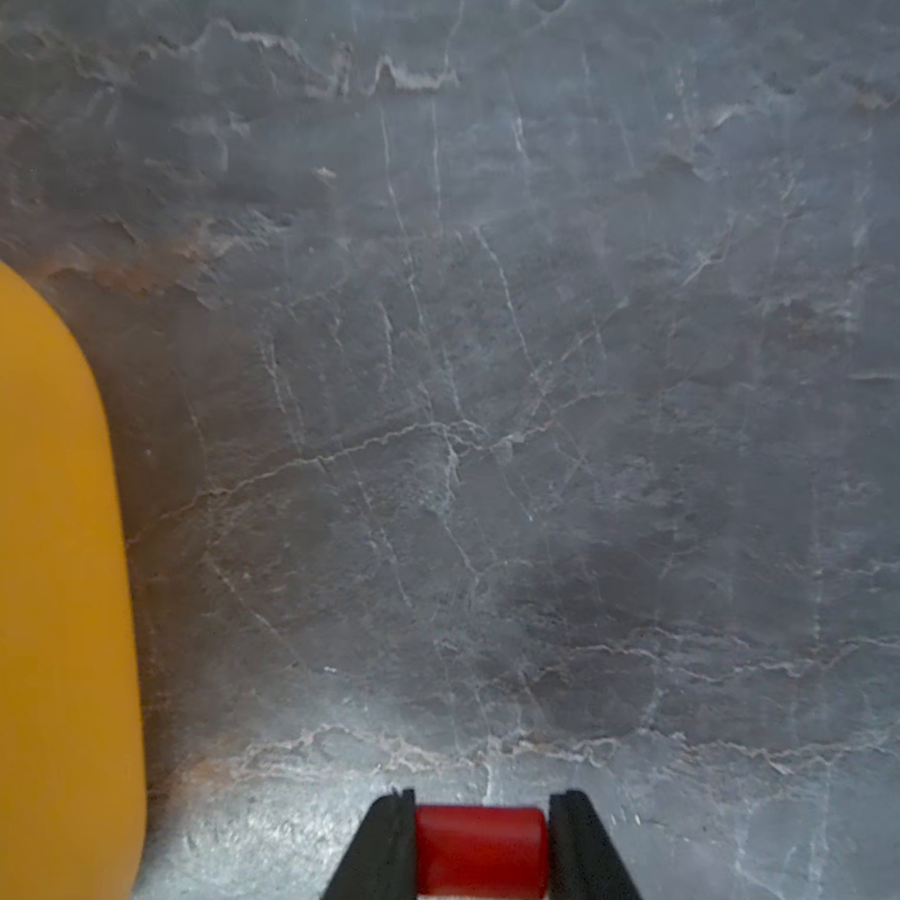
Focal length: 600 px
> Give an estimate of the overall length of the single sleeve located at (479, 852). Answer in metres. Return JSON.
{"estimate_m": 0.018}
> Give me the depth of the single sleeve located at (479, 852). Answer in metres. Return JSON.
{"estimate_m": 0.083}
